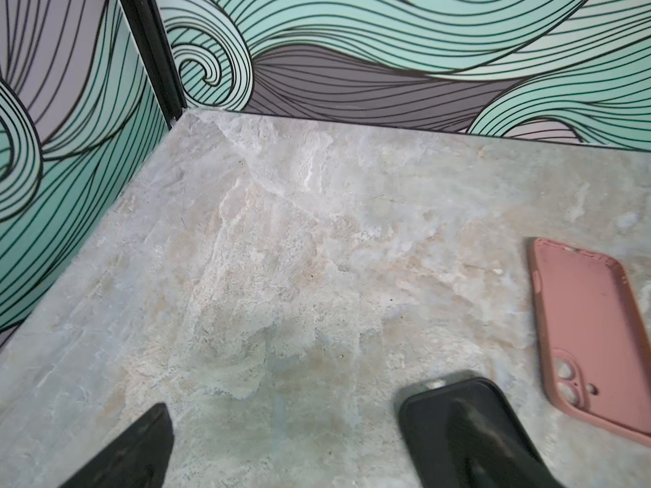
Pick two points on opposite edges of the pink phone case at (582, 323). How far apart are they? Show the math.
Actual size ≈ 15.5 cm
Edges: (555, 241), (620, 434)
Size in the image = √((620 - 555)² + (434 - 241)²) = 204 px
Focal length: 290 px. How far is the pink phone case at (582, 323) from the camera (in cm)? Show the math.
Depth = focal length × actual size / size in the image = 290 × 15.5 / 204 = 22.0 cm
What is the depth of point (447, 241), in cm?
28.2
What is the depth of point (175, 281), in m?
0.255
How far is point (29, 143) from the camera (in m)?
0.268
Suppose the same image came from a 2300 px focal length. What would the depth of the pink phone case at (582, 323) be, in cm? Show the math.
Depth = focal length × actual size / size in the image = 2300 × 15.5 / 204 = 174.8 cm
